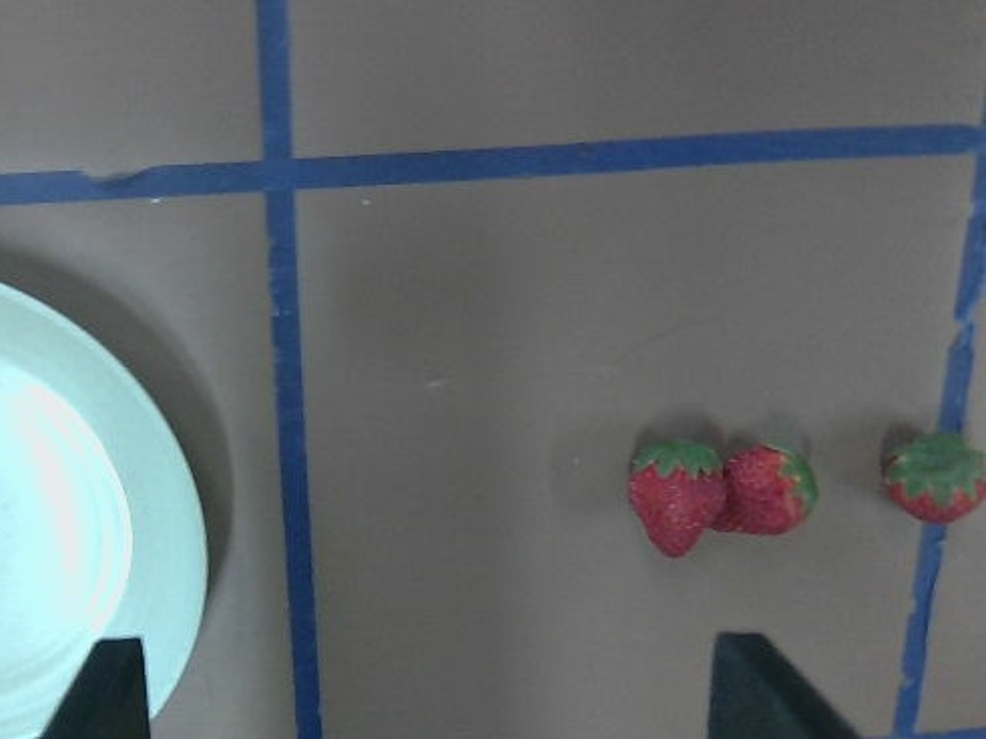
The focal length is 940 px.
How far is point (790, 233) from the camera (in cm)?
31.9
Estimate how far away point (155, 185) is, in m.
0.305
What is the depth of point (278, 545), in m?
0.342
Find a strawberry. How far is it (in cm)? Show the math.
Pixel: (675, 474)
Edges: (676, 440), (676, 555)
Apparent size = 555 - 440 = 115 px
Actual size ≈ 3.9 cm
Depth = focal length · actual size / apparent size = 940 · 3.9 / 115 = 31.9 cm
